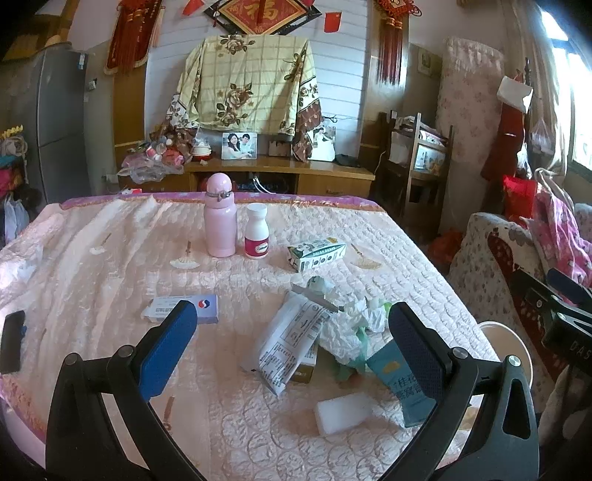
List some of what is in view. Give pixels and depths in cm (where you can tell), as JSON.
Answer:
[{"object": "white bin", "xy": [507, 344]}, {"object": "crumpled tissue", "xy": [348, 329], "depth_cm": 24.0}, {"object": "teal packet", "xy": [400, 381], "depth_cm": 19.9}, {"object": "white foam block", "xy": [344, 411], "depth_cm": 18.7}, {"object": "bed", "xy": [111, 259], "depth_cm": 39.4}, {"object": "printed foil pouch", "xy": [289, 348], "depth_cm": 22.9}]

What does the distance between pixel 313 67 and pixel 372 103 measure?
571 mm

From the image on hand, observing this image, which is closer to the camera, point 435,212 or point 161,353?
point 161,353

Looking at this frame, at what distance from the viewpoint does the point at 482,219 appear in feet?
2.539

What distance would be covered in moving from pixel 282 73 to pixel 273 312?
1540mm

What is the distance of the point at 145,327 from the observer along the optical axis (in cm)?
27.8

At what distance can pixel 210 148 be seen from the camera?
1.484 m

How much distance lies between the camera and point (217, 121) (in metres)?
1.388

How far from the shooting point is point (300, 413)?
0.683ft

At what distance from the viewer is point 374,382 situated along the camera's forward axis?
0.245 meters

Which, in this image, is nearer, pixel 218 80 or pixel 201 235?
pixel 201 235

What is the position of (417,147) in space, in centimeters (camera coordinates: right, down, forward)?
(83.0, -62.6, 125.8)

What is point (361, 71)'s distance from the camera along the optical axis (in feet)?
4.455

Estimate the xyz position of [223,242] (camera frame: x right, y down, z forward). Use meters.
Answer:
(-0.138, 0.002, 0.440)

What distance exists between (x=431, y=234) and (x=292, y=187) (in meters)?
1.089

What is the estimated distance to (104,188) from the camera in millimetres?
1547

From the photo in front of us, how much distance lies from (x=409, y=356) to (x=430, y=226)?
1683 millimetres
